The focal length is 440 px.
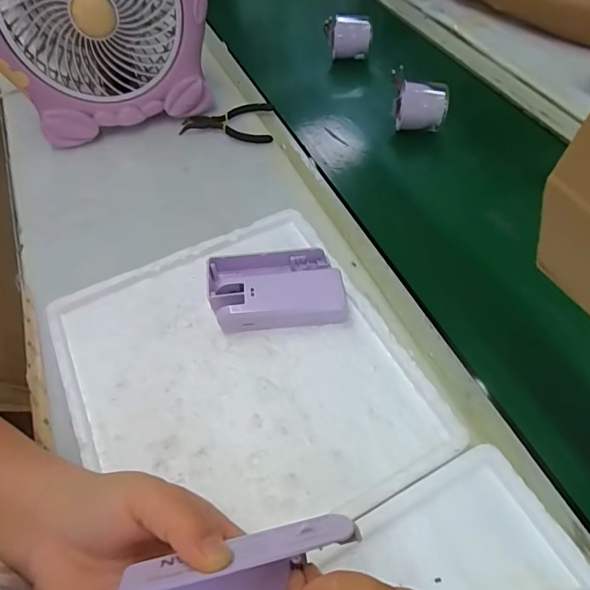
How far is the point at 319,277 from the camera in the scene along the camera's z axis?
1.250 ft

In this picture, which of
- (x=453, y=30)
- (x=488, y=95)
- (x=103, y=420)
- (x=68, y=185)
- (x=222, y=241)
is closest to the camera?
(x=103, y=420)

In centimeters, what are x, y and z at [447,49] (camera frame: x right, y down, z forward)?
(24.4, -39.2, 70.5)

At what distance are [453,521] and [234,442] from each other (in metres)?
0.16

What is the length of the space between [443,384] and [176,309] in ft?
0.78

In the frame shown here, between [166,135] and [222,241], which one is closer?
[222,241]

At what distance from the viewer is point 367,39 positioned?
0.66 m

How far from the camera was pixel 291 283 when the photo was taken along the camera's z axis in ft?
1.24

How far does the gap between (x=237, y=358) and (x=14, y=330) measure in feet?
1.00

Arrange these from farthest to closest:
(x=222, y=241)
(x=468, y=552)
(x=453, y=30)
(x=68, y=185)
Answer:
(x=453, y=30)
(x=68, y=185)
(x=222, y=241)
(x=468, y=552)

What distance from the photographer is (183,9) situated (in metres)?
0.51

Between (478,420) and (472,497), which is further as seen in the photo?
(478,420)

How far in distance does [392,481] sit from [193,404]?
0.16 meters

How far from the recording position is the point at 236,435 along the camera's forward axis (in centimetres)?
33.1

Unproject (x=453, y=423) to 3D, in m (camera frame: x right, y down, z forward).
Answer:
(0.117, 0.095, 0.326)

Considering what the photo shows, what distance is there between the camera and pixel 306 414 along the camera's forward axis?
1.115ft

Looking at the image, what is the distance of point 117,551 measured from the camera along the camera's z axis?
213mm

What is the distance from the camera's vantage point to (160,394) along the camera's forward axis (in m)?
0.35

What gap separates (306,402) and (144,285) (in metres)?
0.19

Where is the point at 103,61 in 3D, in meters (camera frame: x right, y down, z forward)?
(-0.222, -0.270, 0.510)

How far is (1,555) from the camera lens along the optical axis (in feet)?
0.76

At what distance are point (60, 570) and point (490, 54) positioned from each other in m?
0.79
